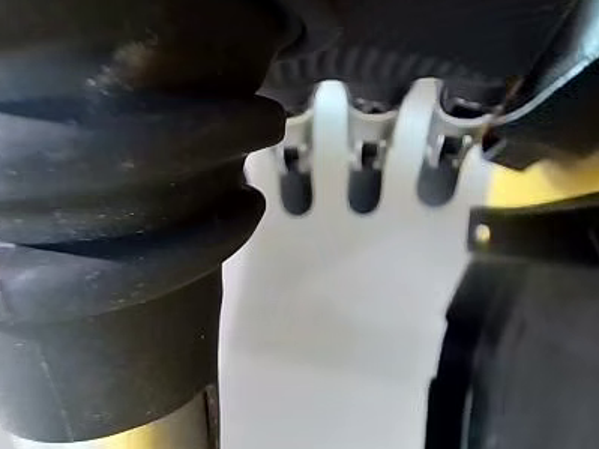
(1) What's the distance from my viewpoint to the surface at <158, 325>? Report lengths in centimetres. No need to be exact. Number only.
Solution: 7
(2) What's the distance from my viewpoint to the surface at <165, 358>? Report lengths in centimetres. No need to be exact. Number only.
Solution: 8
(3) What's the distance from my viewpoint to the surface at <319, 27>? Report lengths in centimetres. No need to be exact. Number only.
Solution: 7
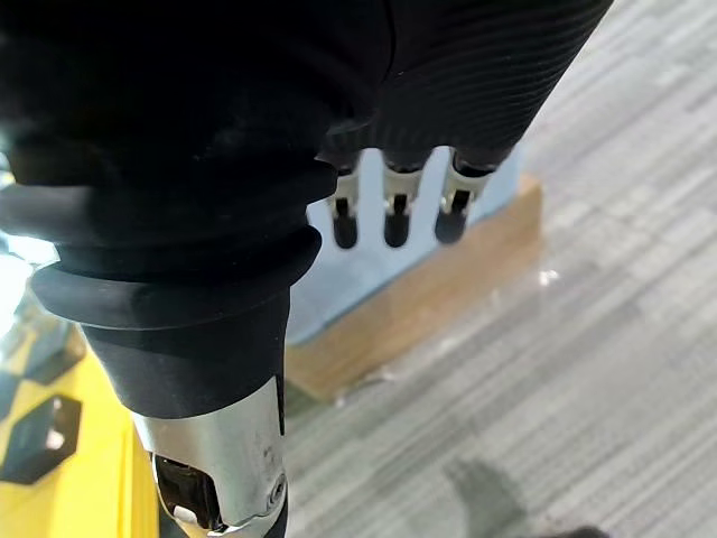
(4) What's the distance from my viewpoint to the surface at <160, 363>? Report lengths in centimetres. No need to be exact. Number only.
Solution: 6
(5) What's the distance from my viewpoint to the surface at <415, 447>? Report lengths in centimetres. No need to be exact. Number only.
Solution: 56
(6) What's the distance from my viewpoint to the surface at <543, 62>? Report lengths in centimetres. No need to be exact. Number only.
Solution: 7
